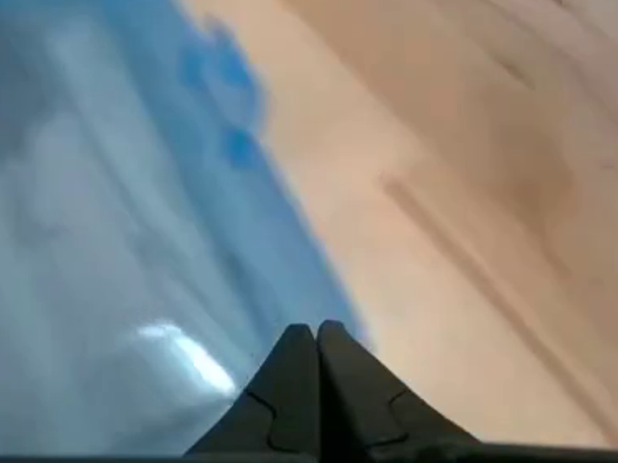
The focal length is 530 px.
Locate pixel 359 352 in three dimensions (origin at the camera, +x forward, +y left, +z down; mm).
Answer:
(89, -8, 20)

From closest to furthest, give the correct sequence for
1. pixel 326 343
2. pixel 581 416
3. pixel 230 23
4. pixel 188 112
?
pixel 326 343 → pixel 581 416 → pixel 188 112 → pixel 230 23

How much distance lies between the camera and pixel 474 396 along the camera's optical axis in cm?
14.8

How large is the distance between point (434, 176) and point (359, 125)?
0.03 meters

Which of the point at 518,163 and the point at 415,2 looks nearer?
the point at 518,163

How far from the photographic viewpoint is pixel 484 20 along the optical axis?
212 millimetres

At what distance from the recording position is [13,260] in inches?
6.43

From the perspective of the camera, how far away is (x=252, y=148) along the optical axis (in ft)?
0.60

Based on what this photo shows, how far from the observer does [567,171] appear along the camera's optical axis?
18.1 cm

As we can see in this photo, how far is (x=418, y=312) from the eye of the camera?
0.16 meters

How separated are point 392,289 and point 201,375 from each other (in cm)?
6.2

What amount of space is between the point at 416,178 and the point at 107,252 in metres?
0.10

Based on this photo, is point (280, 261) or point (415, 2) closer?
point (280, 261)

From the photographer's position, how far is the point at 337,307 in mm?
159

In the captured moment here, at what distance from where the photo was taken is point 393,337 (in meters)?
0.15

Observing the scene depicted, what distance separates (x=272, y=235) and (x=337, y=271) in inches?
0.94

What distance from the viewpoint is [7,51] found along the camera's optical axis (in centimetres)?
20.4

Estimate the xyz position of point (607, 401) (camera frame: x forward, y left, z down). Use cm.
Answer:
(14.9, -7.9, 4.6)

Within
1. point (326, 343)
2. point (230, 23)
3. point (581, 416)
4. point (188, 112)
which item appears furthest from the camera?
point (230, 23)

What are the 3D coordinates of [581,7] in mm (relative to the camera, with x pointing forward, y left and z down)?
(215, -101, -84)

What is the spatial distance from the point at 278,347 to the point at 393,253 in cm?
8.4

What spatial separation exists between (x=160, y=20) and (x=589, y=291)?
181mm

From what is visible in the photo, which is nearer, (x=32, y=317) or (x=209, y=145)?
(x=32, y=317)
